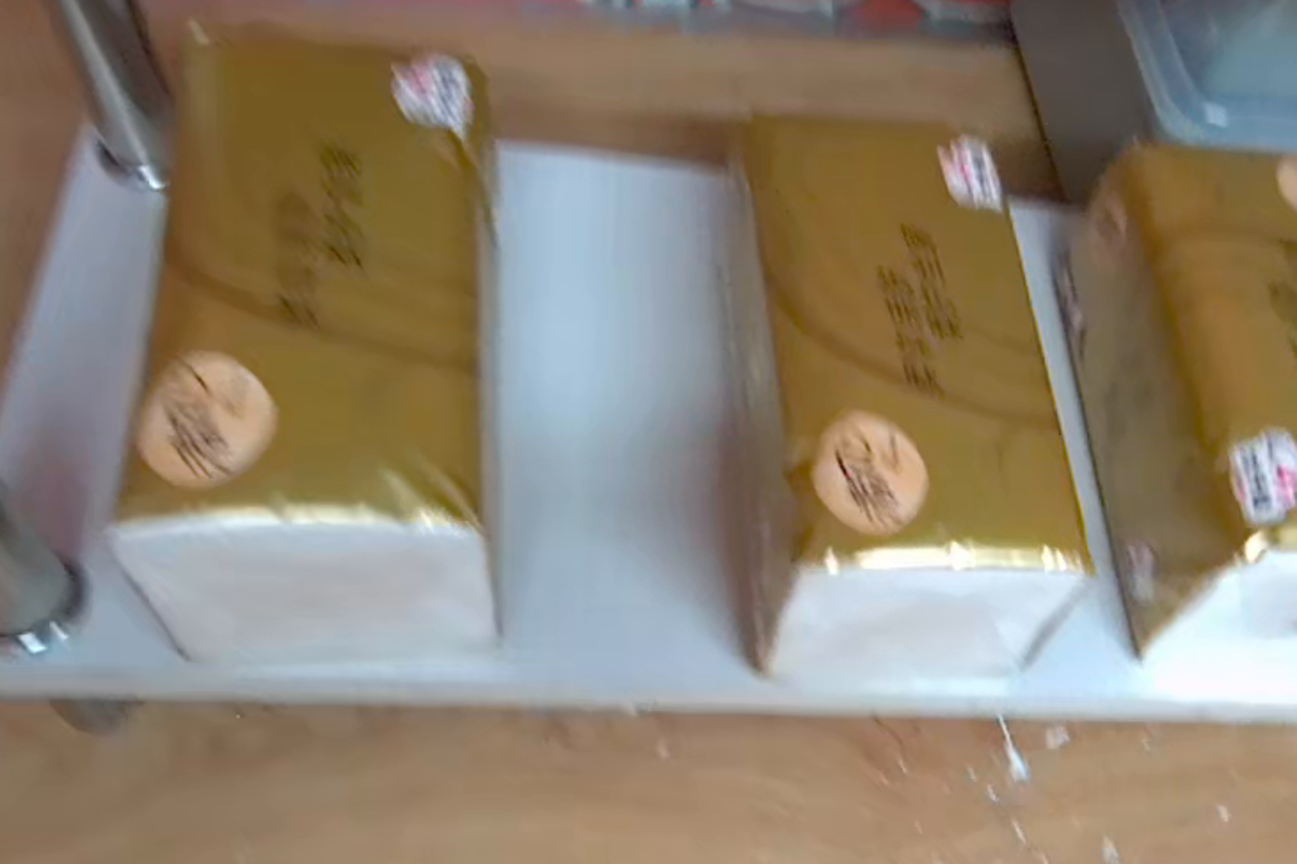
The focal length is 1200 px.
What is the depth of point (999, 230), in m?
0.369
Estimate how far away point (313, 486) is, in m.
0.279
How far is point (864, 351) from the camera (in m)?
0.334
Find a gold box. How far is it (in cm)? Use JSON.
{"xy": [299, 498], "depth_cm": 27.8}
